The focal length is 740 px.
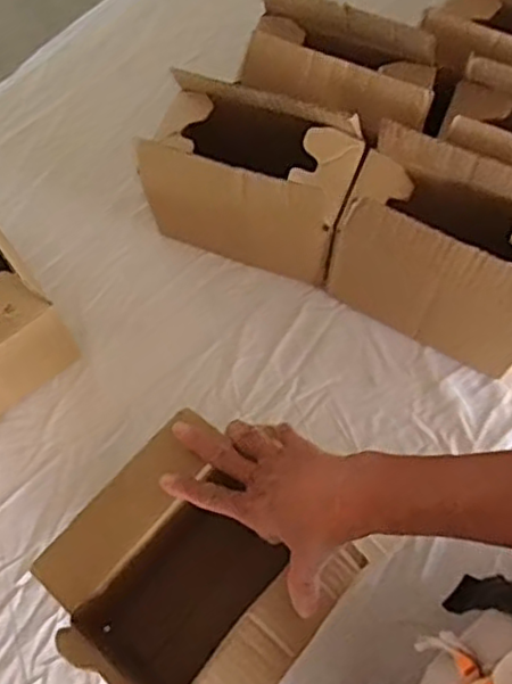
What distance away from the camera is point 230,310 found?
0.731m

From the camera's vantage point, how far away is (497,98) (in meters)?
0.671

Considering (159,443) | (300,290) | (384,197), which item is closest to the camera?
(159,443)

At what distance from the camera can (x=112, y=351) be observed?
2.343 feet

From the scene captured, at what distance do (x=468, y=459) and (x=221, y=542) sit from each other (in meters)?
0.307

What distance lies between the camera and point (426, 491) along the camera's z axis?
1.371 ft

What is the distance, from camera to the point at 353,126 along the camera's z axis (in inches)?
24.85

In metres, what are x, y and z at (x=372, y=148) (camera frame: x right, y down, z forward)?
(0.101, -0.170, 0.663)

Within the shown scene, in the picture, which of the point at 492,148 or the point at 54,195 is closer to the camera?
the point at 492,148

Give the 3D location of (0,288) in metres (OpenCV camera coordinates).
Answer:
(-0.215, -0.045, 0.605)

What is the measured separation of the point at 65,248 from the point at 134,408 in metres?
0.185

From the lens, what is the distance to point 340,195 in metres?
0.638

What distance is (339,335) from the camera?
0.723 meters

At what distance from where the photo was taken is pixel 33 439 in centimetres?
68.5

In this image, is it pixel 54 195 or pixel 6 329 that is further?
pixel 54 195

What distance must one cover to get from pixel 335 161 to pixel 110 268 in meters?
0.251

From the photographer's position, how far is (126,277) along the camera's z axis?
74.1cm

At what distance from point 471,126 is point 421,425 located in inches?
10.12

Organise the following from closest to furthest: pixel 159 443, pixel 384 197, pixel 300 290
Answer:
pixel 159 443
pixel 384 197
pixel 300 290

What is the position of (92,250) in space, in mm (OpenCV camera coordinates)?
(-168, -93, 747)

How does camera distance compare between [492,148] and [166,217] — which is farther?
[166,217]

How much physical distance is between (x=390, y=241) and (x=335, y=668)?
0.348 meters

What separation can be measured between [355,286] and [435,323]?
77 millimetres
